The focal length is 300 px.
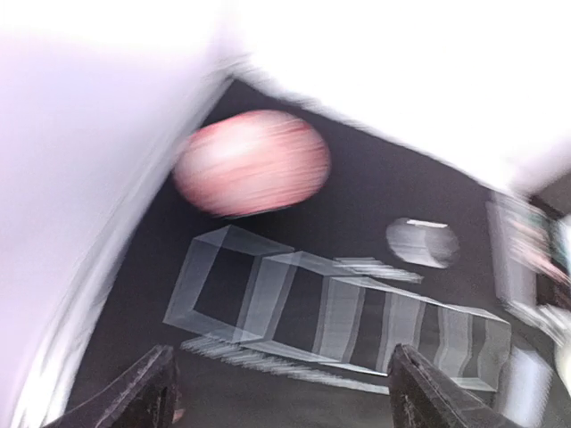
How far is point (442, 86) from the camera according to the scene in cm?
45.0

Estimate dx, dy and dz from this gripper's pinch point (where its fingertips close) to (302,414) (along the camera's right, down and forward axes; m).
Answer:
(0.017, 0.138, 0.146)

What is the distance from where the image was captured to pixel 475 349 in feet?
0.99

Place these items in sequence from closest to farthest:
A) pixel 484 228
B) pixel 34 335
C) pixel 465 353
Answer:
pixel 34 335
pixel 465 353
pixel 484 228

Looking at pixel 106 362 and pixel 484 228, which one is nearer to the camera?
pixel 106 362

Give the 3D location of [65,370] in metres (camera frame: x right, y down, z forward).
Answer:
(-0.205, 0.151, 0.208)

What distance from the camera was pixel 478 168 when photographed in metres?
0.48

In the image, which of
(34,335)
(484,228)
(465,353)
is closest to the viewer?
(34,335)

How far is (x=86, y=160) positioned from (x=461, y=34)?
53.7 centimetres

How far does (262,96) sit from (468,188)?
0.36m

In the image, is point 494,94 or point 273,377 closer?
point 273,377

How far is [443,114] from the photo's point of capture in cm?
49.4

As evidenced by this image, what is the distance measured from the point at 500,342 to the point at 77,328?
50.1 centimetres

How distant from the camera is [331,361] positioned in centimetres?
27.1

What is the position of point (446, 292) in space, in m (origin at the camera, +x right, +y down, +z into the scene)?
(0.205, 0.102, 0.334)

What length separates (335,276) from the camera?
1.039 ft

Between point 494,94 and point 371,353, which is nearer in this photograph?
point 371,353

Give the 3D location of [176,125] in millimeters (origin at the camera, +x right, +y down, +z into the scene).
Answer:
(-140, -111, 373)

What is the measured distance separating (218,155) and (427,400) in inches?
10.93

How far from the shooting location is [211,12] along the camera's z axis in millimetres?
414

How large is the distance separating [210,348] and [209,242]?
10.7 cm

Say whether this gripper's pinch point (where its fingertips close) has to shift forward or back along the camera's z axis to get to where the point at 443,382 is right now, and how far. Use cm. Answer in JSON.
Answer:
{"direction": "back", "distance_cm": 3.0}

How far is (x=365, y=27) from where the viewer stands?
409 mm

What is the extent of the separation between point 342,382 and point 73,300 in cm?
27.6

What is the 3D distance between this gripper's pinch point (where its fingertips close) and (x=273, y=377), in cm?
19.0

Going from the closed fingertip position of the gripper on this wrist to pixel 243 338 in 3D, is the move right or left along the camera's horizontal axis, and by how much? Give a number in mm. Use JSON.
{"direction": "left", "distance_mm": 38}

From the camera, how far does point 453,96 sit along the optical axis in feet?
1.50
